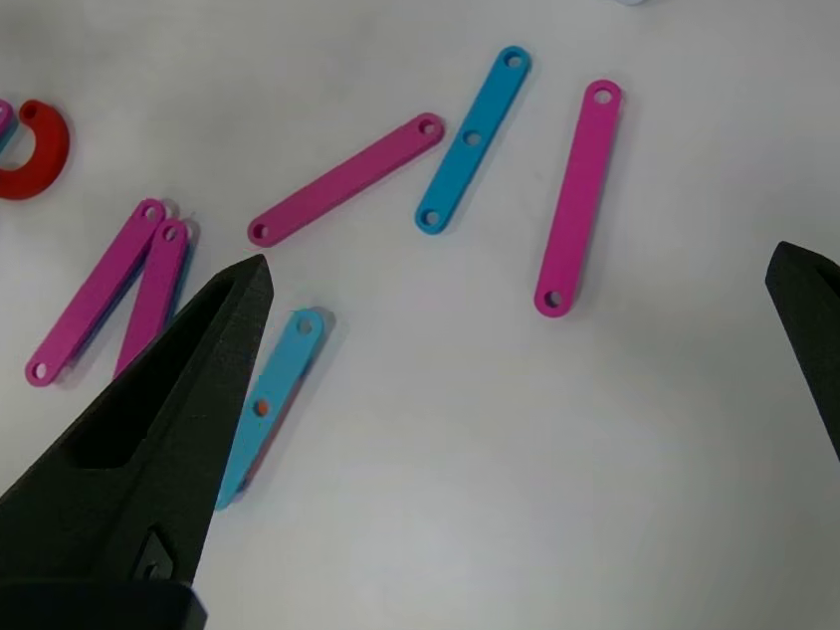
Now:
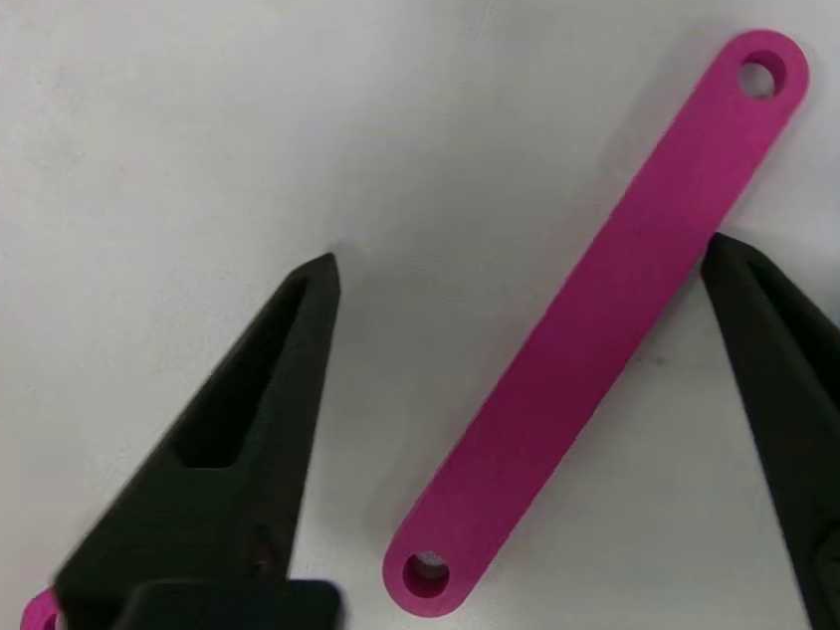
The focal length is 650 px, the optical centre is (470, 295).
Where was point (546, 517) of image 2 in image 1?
[305, 233]
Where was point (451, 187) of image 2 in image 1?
[318, 126]
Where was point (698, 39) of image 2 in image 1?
[405, 104]
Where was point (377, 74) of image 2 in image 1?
[311, 86]
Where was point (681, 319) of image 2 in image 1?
[368, 185]
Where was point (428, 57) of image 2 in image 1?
[327, 86]
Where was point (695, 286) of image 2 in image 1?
[376, 177]
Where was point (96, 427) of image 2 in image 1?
[184, 166]
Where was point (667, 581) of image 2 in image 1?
[332, 264]
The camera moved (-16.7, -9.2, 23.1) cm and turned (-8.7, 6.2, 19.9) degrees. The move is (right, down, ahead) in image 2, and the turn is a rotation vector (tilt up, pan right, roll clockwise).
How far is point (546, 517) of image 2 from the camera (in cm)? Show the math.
Same point in image 1: (305, 233)
Lens distortion: small
Without the rotation = (305, 233) rotated by (8.7, -6.2, -19.9) degrees = (195, 206)
Disparity in x = 195 - 546 = -351 px
Pixels from centre = 195 - 470 = -275 px
Depth = (focal length · move right - pixels from centre · move ahead) / disparity = (650 · (-16.7) - (-275) · 23.1) / (-351) = (-10855 - (-6352.5)) / (-351) = -4502.5 / (-351) = 12.8 cm
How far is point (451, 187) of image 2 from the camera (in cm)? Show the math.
Same point in image 1: (318, 126)
Lens distortion: small
Without the rotation = (318, 126) rotated by (8.7, -6.2, -19.9) degrees = (162, 90)
Disparity in x = 162 - 451 = -289 px
Pixels from centre = 162 - 470 = -308 px
Depth = (focal length · move right - pixels from centre · move ahead) / disparity = (650 · (-16.7) - (-308) · 23.1) / (-289) = (-10855 - (-7114.8)) / (-289) = -3740.2 / (-289) = 12.9 cm
